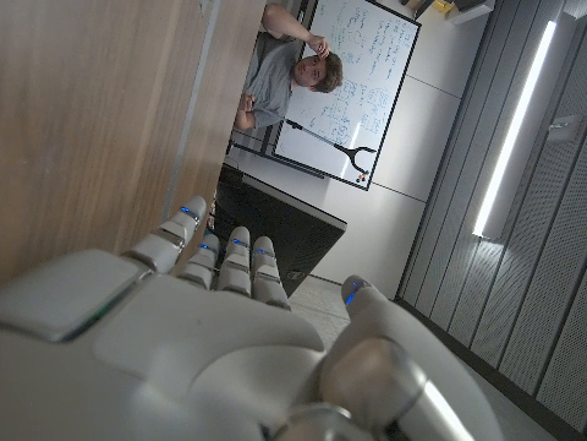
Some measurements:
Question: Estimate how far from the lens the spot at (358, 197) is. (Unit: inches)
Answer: ~97.4 in.

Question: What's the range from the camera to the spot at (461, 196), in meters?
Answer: ~2.161 m.

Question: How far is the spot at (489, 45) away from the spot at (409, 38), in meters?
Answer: ~0.799 m.

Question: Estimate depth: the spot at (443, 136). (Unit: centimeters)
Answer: ~249.7 cm.

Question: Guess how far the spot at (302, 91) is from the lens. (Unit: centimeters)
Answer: ~204.2 cm.

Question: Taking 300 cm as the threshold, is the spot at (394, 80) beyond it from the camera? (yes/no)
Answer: No.

